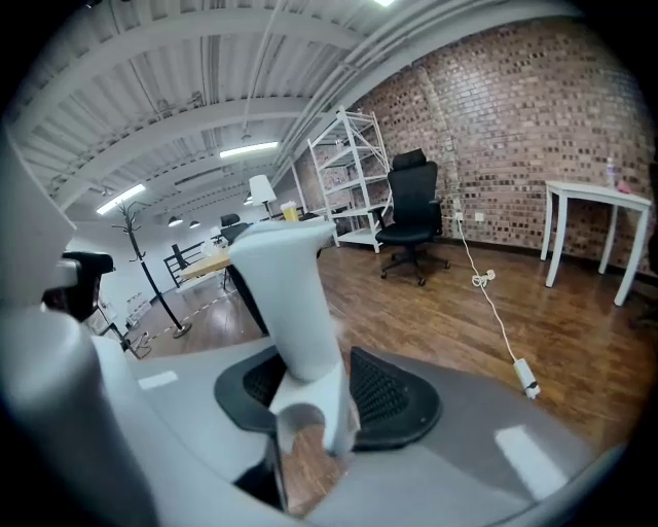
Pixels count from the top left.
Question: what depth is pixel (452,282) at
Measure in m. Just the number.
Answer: 1.08

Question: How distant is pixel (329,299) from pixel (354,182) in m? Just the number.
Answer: 1.49

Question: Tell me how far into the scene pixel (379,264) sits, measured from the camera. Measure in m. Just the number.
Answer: 1.79

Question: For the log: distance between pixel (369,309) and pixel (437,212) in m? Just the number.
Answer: 0.93

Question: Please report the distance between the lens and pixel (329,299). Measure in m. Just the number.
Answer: 1.44

